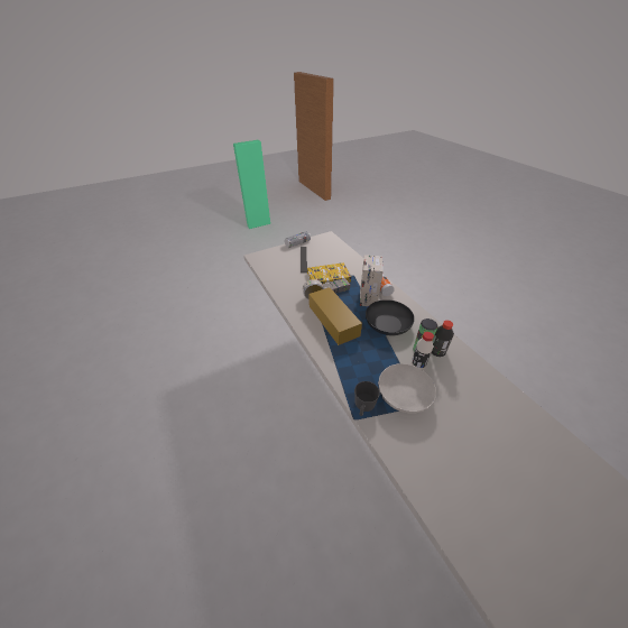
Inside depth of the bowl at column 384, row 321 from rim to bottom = 1.7 inches
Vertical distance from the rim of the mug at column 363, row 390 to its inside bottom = 2.2 inches
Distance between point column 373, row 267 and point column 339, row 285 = 8.2 inches
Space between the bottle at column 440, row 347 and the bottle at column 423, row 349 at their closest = 2.0 inches
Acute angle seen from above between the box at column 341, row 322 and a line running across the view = 63°
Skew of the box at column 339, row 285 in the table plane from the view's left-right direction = 22°
